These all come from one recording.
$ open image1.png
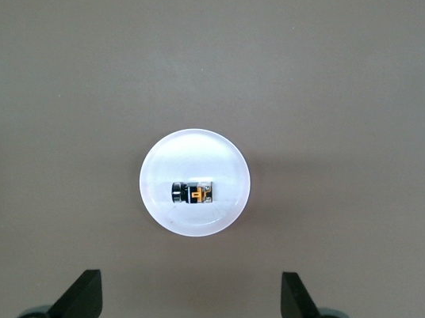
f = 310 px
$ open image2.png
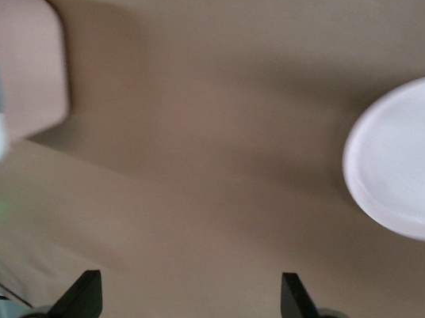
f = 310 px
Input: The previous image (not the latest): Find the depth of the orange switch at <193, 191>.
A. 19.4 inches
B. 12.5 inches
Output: A
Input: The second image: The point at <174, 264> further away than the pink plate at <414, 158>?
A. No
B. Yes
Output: B
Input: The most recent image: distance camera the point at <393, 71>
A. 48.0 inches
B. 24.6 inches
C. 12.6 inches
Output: C
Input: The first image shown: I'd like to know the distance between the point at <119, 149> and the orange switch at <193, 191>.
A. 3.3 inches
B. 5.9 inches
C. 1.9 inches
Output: B
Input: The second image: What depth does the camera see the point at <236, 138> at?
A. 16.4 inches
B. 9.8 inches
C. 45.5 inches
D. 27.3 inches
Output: A
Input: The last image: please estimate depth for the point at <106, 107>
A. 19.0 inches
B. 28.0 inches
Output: A
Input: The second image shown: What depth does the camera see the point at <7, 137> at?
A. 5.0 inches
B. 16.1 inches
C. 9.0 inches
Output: B
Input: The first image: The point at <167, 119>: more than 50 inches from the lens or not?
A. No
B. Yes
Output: A
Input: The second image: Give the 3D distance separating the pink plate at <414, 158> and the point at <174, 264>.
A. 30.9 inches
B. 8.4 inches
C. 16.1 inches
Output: C
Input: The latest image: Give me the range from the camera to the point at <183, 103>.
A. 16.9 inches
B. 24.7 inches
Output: A
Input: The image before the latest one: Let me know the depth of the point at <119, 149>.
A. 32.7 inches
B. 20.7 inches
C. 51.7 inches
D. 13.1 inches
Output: B
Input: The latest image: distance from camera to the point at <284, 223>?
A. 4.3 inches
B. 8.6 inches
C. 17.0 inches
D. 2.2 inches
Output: C
